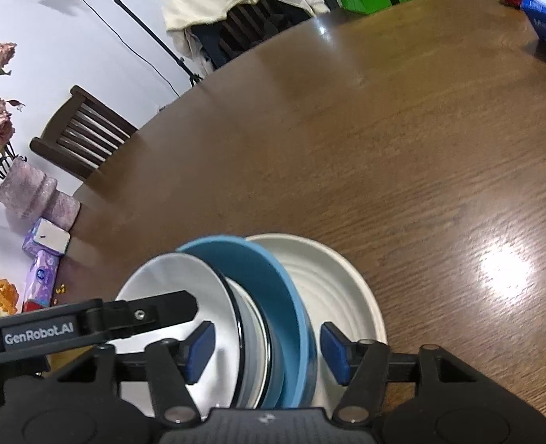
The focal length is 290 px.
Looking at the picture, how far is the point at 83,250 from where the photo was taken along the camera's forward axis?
53.5 cm

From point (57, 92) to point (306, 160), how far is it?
119.9 cm

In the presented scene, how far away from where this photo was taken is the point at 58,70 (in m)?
0.925

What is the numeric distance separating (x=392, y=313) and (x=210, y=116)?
17.56 inches

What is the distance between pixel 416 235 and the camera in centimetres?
21.3

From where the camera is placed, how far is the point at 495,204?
18.8 centimetres

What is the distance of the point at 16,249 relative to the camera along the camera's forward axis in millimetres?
576

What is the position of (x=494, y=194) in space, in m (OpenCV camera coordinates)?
(0.181, -0.029, 0.191)

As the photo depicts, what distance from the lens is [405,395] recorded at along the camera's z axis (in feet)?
0.492

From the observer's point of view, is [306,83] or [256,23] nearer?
[306,83]

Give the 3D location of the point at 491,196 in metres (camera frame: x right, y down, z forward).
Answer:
(0.178, -0.027, 0.193)

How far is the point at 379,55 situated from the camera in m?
0.358

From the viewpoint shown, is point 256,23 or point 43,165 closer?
point 43,165

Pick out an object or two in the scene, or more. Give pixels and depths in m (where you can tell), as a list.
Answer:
- flower vase (30, 194): 0.546 m
- chair (81, 135): 0.937 m
- white bowl (188, 282)

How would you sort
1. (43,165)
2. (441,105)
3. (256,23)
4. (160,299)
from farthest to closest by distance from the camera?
(256,23) → (43,165) → (441,105) → (160,299)

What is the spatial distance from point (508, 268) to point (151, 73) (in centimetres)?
187.2

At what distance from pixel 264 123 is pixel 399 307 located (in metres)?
0.303

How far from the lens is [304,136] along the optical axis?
1.115ft
